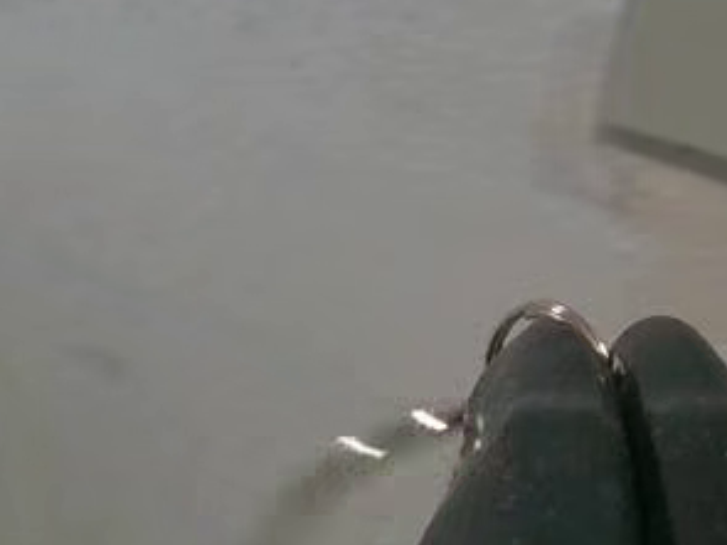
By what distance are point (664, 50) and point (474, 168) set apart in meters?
0.075

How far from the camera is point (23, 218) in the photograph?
477 mm

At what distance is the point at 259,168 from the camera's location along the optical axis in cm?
38.1

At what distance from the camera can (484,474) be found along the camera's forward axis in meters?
0.069

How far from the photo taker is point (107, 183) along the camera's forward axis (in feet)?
1.430

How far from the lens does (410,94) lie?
0.331 metres

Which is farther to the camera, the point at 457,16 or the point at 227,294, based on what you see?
the point at 227,294

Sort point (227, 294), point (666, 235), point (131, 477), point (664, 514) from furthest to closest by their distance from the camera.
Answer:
point (131, 477) > point (227, 294) > point (666, 235) > point (664, 514)

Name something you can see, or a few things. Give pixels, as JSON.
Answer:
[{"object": "small key ring", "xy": [553, 311]}]

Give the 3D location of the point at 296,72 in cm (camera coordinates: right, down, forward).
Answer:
(-2.2, -6.9, 35.7)

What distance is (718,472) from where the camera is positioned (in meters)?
0.066

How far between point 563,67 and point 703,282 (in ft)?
0.251

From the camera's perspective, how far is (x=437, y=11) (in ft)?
1.035

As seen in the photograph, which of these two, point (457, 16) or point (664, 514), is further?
point (457, 16)

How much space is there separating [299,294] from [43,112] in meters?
0.146

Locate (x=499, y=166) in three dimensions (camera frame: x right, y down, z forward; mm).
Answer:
(44, -34, 318)

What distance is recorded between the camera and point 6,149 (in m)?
0.470

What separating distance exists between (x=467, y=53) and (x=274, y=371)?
0.521ft
